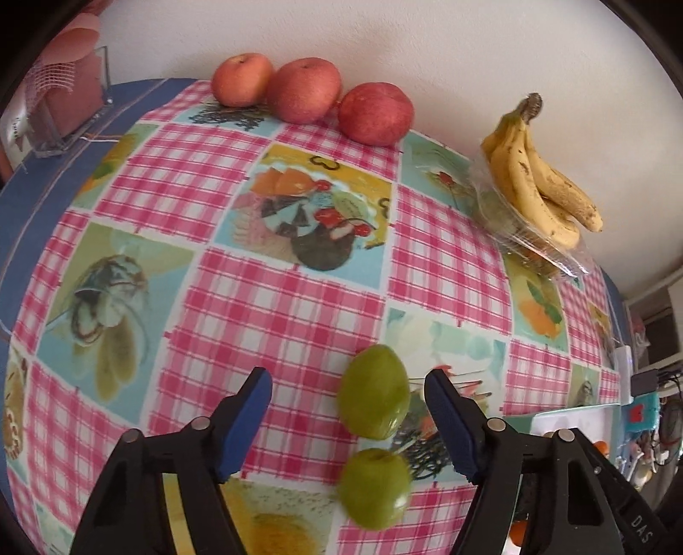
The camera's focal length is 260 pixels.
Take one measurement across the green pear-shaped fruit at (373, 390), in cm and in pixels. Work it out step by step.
True size ≈ 3.8 cm
Edge pixels: (340, 382), (409, 400)
Apparent size = √((409 − 340)² + (400 − 382)²) = 71 px
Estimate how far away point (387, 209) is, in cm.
20.3
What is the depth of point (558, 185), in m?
0.188
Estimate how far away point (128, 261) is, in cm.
13.0
